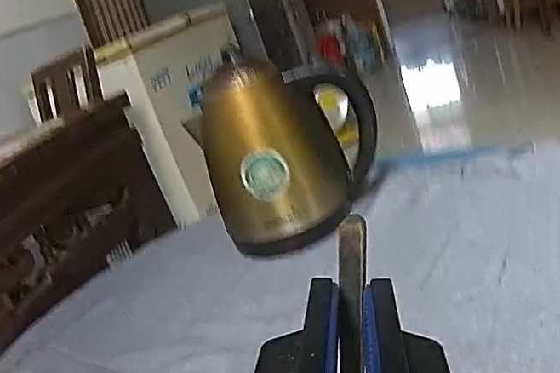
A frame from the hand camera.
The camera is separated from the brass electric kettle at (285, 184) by 22 inches.
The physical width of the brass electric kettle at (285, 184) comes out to 8 inches.
